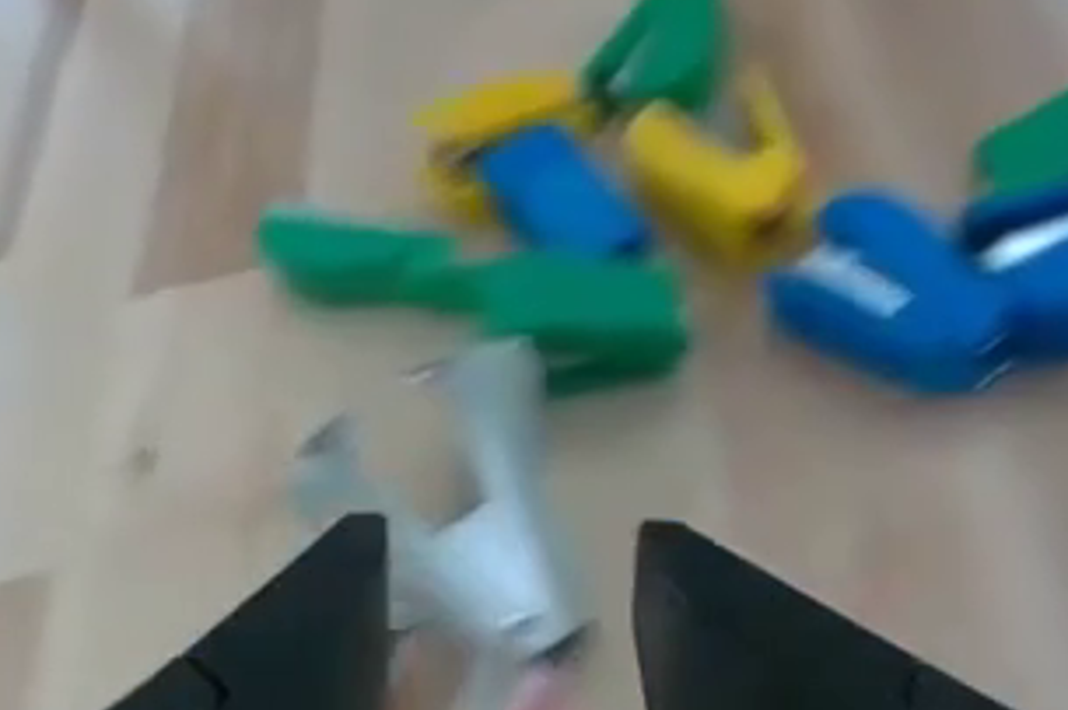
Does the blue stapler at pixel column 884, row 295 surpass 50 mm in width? No
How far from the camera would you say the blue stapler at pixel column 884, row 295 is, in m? The distance from the camera to the blue stapler at pixel column 884, row 295 is 0.192 m.
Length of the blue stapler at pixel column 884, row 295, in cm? Tip to tip, the blue stapler at pixel column 884, row 295 measures about 3.6 cm.
